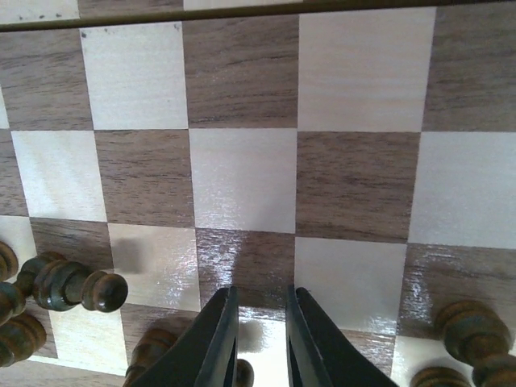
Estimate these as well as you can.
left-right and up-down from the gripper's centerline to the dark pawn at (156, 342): 36 millimetres to the left, 20 millimetres down.
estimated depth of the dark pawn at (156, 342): 107 millimetres.
